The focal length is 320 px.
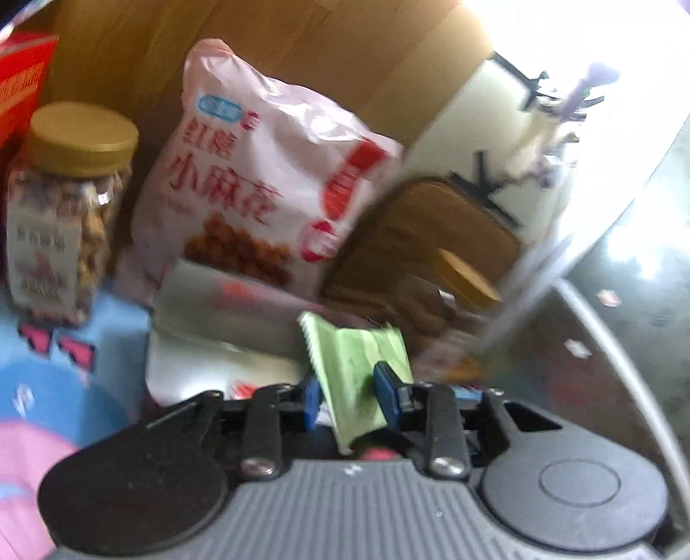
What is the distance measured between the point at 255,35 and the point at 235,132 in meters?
0.10

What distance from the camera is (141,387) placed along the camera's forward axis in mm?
203

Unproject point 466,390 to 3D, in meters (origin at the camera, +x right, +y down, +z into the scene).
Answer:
(0.199, 0.166, 0.521)

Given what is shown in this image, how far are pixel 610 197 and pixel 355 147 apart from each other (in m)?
0.57

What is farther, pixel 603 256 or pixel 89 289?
pixel 603 256

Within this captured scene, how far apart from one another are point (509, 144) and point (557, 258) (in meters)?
0.30

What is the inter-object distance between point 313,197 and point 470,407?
0.24 m

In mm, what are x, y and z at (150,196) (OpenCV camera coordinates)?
(-165, -81, 214)

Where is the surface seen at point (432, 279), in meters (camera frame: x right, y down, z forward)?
(0.089, -0.019, 0.353)

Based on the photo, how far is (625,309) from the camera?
0.45 metres

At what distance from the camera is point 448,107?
321 millimetres

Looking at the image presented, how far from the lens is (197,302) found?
0.784 feet

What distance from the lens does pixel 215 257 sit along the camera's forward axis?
0.25m

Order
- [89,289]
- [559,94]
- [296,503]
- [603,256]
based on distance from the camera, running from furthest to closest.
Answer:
1. [603,256]
2. [559,94]
3. [89,289]
4. [296,503]

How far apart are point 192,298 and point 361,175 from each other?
20.6 cm

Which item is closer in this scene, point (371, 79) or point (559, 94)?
point (371, 79)

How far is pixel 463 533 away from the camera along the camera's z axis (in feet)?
0.14

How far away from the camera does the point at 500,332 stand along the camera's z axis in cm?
64.0

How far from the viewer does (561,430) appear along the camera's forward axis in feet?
0.22

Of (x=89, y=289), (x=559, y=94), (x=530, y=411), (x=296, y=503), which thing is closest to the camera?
(x=296, y=503)

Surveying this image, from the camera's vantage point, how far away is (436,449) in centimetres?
6.5

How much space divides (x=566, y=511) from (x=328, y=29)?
331 mm

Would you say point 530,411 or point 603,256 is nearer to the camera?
point 530,411
